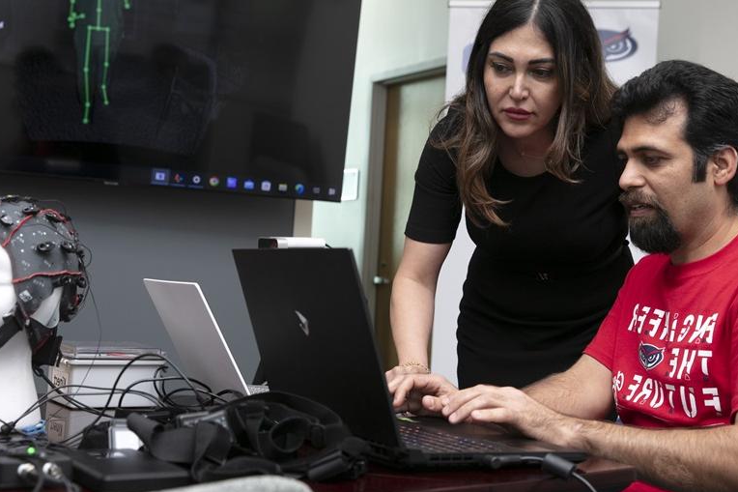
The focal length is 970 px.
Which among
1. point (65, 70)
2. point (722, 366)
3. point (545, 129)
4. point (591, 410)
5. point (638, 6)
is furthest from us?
point (638, 6)

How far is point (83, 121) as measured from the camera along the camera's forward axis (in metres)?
2.63

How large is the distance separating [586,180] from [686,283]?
0.45 meters

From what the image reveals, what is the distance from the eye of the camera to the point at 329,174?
297cm

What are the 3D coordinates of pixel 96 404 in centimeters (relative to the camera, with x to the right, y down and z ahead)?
(-37, 22, 134)

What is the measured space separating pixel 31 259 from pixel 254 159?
166cm

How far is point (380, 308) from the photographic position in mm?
5985

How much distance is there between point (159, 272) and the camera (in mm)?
2847

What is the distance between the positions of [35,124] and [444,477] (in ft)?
6.39

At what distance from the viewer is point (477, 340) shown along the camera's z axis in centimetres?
196

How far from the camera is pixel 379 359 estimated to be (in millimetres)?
996

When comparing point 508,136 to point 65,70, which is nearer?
point 508,136

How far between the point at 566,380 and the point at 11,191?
1.71 meters

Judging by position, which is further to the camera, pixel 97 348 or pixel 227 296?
pixel 227 296

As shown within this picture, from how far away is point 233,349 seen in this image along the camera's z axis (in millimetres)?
2963

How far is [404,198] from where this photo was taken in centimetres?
582

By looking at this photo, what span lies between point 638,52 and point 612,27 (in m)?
0.15

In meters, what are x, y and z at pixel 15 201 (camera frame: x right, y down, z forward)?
(-0.46, -0.06, 1.27)

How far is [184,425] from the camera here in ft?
3.28

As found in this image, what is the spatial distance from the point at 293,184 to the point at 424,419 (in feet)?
5.53

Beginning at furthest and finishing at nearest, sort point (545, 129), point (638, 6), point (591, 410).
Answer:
point (638, 6), point (545, 129), point (591, 410)

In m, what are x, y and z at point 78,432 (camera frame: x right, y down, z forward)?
(-0.36, 0.23, 1.23)

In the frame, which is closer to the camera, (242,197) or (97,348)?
(97,348)
